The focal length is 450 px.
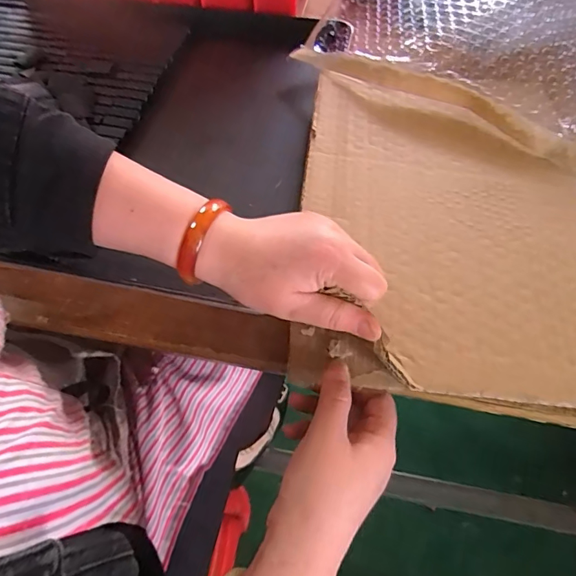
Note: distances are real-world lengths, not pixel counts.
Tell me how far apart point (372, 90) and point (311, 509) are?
0.377m

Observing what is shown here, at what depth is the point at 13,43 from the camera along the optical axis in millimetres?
544

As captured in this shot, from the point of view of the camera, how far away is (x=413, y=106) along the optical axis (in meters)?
0.440

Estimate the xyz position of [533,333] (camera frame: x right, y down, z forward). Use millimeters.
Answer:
(171, 30, 319)

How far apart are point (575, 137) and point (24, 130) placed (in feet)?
1.451

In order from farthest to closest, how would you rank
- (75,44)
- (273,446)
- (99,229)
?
1. (273,446)
2. (75,44)
3. (99,229)

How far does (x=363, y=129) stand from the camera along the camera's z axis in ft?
1.377

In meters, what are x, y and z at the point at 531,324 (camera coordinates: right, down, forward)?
(0.172, 0.024, 0.323)

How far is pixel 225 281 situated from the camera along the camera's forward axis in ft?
0.976

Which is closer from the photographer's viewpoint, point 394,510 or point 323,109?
point 323,109

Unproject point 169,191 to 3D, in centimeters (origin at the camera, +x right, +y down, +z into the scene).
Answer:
(-8.2, -6.8, 30.7)

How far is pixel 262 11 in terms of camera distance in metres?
0.545

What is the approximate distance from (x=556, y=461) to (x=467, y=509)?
252mm

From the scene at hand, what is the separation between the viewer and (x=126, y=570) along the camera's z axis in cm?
25.7

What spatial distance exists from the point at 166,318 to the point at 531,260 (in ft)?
0.968

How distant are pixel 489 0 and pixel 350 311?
374 millimetres

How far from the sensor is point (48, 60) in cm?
51.4

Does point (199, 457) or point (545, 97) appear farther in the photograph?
point (199, 457)

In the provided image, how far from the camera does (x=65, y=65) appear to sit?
1.667ft

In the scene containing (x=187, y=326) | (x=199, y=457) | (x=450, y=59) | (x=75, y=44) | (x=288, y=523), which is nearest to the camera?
(x=288, y=523)

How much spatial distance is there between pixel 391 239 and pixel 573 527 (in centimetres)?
74.8

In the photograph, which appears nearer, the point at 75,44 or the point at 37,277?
the point at 37,277

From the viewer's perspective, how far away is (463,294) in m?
0.335
